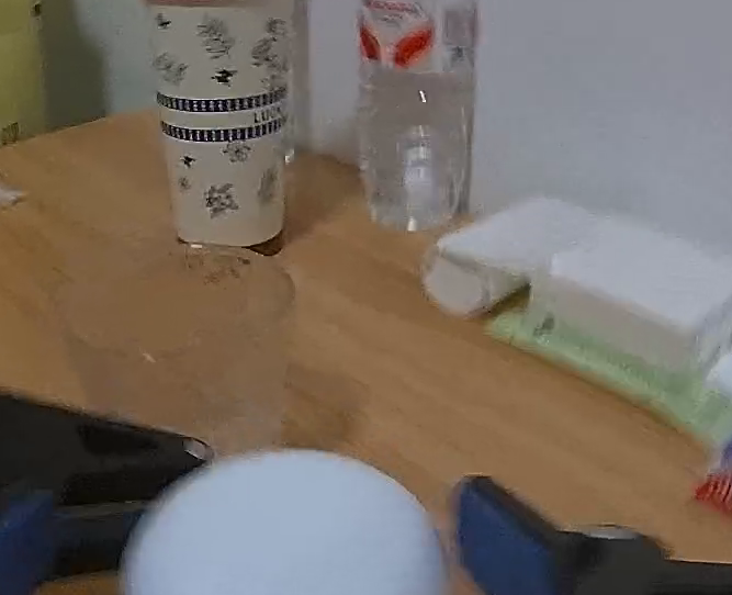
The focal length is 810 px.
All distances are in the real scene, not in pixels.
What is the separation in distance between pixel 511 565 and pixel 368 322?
319mm

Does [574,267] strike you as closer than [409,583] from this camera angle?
No

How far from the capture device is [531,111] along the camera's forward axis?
490 mm

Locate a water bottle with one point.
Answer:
[417,63]

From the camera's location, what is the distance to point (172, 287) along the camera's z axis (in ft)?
1.013

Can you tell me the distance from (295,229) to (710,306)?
27.0 cm

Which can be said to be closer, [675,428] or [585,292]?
[675,428]

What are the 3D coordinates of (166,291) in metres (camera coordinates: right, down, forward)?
(-0.077, -0.002, 0.308)

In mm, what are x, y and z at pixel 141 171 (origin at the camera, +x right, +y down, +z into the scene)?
(-175, -99, 619)

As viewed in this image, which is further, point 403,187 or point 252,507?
point 403,187

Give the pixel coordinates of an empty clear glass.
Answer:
[186,337]

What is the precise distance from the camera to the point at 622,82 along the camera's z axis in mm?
437

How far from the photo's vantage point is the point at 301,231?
530 millimetres

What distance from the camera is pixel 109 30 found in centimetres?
84.5

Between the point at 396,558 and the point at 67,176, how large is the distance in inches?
22.04

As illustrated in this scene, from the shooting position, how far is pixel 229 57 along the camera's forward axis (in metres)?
0.413

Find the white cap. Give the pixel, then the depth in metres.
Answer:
(284, 576), 0.124 metres

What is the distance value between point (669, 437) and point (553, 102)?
222 mm

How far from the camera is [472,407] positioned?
0.366 metres

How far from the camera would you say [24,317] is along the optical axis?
432mm
